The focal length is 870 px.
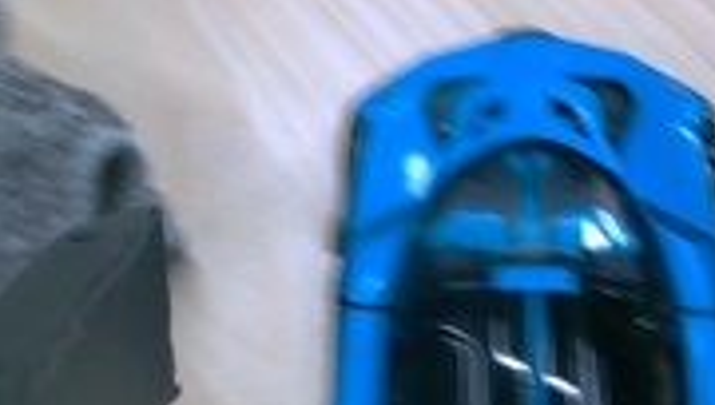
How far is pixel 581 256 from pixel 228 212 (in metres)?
0.076

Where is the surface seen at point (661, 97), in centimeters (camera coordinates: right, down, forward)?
(5.4, -1.9, 15.2)

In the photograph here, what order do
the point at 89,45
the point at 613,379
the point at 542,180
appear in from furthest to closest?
the point at 89,45
the point at 542,180
the point at 613,379

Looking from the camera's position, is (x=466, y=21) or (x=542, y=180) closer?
(x=542, y=180)

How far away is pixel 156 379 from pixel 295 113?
0.335 ft

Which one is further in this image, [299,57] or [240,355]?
[299,57]

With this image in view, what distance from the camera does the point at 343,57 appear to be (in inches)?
7.70

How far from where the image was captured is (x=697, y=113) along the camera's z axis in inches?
5.80

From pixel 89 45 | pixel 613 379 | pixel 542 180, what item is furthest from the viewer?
pixel 89 45

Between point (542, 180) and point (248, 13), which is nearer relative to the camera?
point (542, 180)

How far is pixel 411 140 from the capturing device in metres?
0.155

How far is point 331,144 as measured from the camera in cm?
18.5

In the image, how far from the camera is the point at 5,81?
0.175 metres

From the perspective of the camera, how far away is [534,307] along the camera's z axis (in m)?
0.127

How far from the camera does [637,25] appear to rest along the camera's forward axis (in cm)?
18.8

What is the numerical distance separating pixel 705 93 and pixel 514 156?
0.054 m

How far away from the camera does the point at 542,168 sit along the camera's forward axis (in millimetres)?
148

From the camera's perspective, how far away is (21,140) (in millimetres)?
168

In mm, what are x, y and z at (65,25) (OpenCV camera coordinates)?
(-71, -43, 212)

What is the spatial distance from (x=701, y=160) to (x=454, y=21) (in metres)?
0.072

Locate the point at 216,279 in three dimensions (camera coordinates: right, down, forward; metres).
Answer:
(-0.028, 0.015, 0.174)

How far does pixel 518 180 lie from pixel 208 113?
0.078 metres
